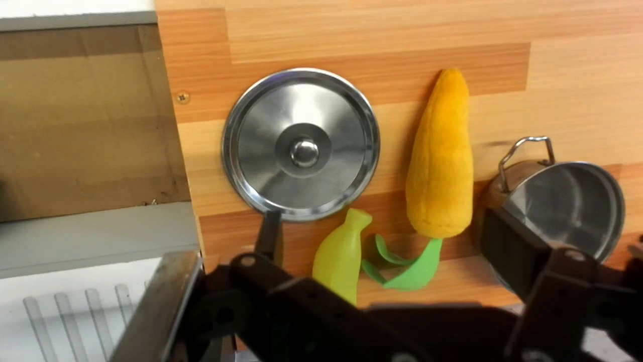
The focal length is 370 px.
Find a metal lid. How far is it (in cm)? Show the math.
Pixel: (303, 150)
Edge pixels: (222, 144), (379, 144)
Apparent size = 379 - 222 = 157 px
Physical size ≈ 9.9 cm
Distance from the camera = focal length * physical size / apparent size = 370 * 9.9 / 157 = 23.3 cm
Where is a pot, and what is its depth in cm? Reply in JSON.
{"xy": [569, 201], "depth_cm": 24.5}
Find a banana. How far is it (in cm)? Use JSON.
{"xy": [337, 254], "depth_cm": 24.2}
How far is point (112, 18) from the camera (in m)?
0.229
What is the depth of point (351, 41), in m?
0.220
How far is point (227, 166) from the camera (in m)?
0.230
